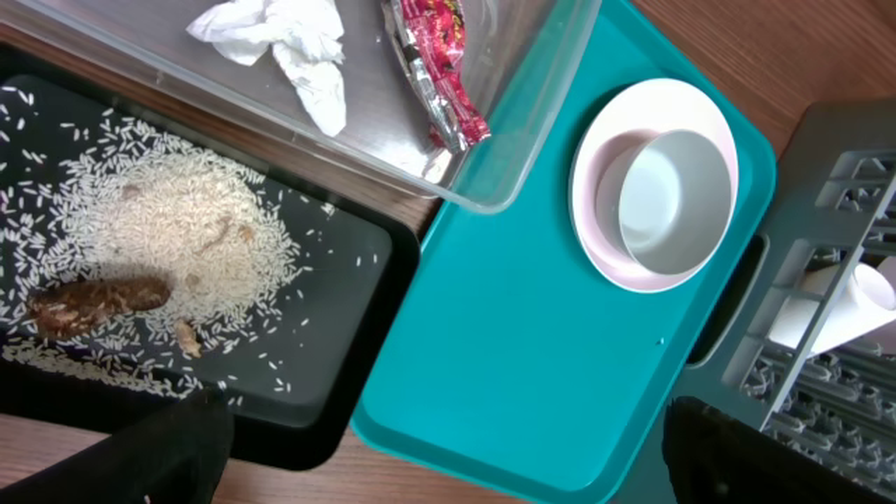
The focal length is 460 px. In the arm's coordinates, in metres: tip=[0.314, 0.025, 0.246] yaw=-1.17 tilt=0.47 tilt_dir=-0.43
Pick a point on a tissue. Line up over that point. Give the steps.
Tissue: pixel (294, 27)
Where the gripper would land: (326, 252)
Gap right in the picture ≈ -0.018 m
Gap up in the picture ≈ 0.137 m
Picture right, in the arm's axes = (cos(yaw), sin(yaw)) = (cos(-1.17), sin(-1.17)) = (0.390, -0.921)
Picture up, in the arm's axes = (-sin(yaw), cos(yaw)) = (0.921, 0.390)
Move = gap right × picture right + gap up × picture up = -0.018 × (0.390, -0.921) + 0.137 × (0.921, 0.390) = (0.119, 0.070) m
Goal = tip + move = (0.314, 0.025) + (0.119, 0.070) = (0.433, 0.095) m
Length of the move = √(0.119² + 0.070²) = 0.138 m
Lined up already (within 0.02 m)? 0.138 ≥ 0.02, so no
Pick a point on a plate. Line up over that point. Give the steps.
Plate: pixel (661, 105)
Where the gripper would land: (326, 252)
Gap right in the picture ≈ 0.284 m
Gap up in the picture ≈ 0.120 m
Picture right, in the arm's axes = (cos(yaw), sin(yaw)) = (cos(-1.17), sin(-1.17)) = (0.390, -0.921)
Picture up, in the arm's axes = (-sin(yaw), cos(yaw)) = (0.921, 0.390)
Move = gap right × picture right + gap up × picture up = 0.284 × (0.390, -0.921) + 0.120 × (0.921, 0.390) = (0.221, -0.215) m
Goal = tip + move = (0.314, 0.025) + (0.221, -0.215) = (0.535, -0.190) m
Length of the move = √(0.221² + (-0.215)²) = 0.308 m
Lined up already (within 0.02 m)? 0.308 ≥ 0.02, so no
